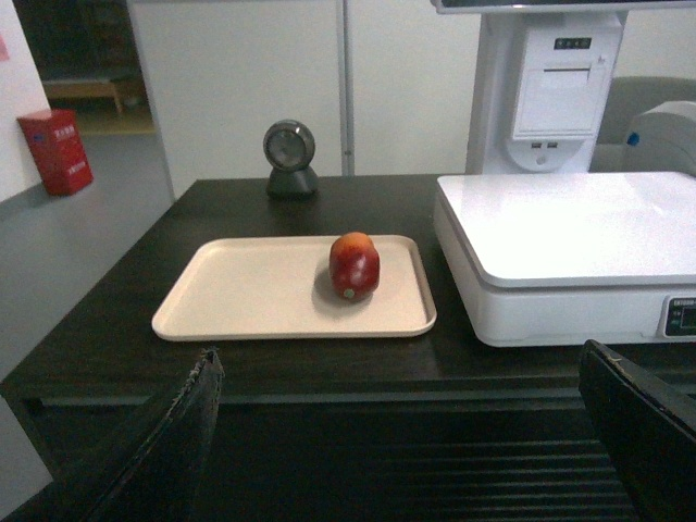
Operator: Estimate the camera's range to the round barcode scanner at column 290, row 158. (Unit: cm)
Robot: 78.8 cm or so.
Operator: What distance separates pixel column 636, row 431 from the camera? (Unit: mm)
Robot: About 81 mm.
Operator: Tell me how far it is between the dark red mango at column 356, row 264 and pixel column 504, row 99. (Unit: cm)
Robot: About 35.3 cm.
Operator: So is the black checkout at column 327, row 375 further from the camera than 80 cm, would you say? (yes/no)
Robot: No.
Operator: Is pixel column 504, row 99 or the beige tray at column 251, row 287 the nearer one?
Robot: That would be the beige tray at column 251, row 287.
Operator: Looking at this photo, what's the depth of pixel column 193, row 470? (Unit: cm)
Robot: 8.7 cm.
